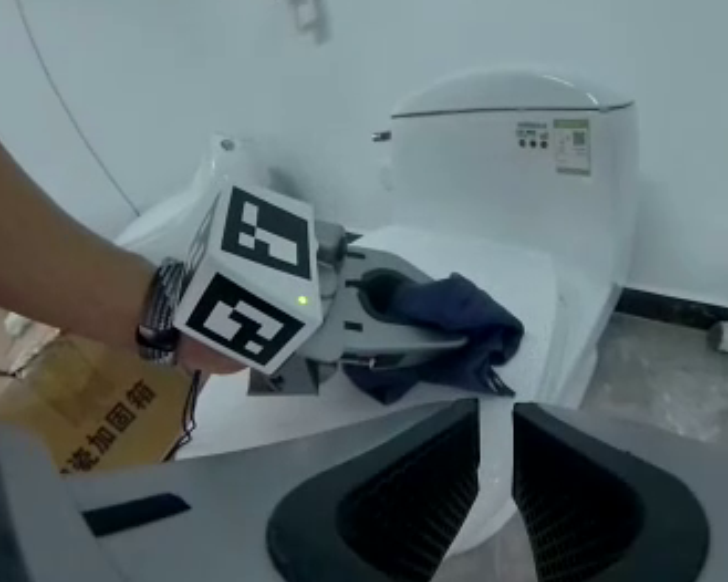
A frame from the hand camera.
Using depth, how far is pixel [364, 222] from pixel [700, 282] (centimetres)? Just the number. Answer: 112.6
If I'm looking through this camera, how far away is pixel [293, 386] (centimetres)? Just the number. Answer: 23.9
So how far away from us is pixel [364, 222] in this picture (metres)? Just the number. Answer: 1.298
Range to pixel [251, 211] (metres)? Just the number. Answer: 0.200
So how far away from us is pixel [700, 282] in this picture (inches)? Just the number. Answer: 19.8
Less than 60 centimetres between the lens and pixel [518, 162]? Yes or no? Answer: Yes.
